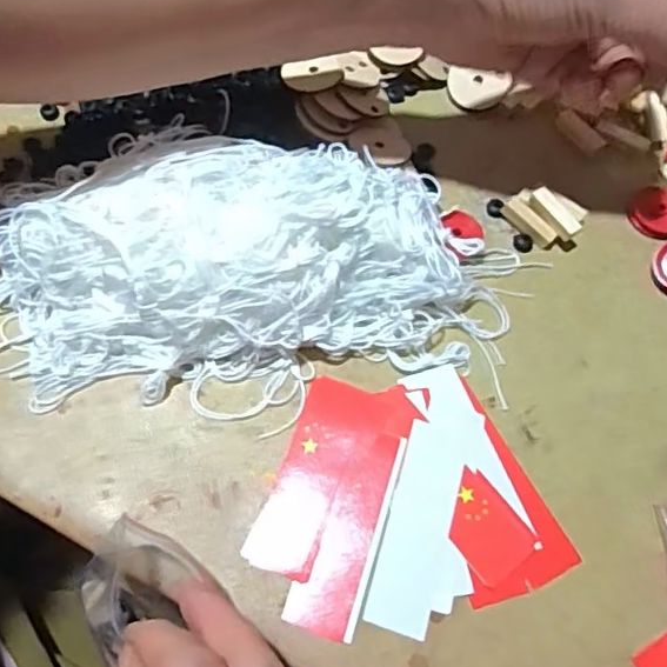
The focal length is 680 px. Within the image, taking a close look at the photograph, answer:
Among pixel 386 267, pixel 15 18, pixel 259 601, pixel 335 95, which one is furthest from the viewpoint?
pixel 335 95

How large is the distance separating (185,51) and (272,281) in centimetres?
10.4

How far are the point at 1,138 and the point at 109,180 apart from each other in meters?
0.094

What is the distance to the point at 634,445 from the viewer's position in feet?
1.096

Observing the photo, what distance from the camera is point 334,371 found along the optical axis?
13.10 inches

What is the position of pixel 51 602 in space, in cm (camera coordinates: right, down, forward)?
(-20.2, 19.2, 47.5)

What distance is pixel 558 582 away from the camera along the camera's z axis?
305 millimetres

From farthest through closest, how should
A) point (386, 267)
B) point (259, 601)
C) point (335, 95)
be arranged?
point (335, 95) > point (386, 267) > point (259, 601)

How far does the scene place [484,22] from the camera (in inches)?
11.39

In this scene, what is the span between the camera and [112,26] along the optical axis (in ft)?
0.850

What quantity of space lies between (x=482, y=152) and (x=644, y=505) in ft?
0.669

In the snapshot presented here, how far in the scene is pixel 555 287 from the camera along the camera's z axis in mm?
363

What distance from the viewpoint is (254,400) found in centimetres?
32.3

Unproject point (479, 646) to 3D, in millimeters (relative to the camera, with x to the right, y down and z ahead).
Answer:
(59, 129, 290)

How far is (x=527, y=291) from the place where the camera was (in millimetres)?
360

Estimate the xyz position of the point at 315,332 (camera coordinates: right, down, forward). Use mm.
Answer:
(-9, -1, 321)

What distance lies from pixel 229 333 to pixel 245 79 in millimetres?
153

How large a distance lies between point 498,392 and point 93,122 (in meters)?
0.259

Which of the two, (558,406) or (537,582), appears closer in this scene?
(537,582)

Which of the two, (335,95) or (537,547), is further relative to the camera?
(335,95)

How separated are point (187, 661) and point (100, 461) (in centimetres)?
11.9

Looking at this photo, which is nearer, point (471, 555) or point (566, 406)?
point (471, 555)

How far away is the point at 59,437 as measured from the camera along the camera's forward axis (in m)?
0.305
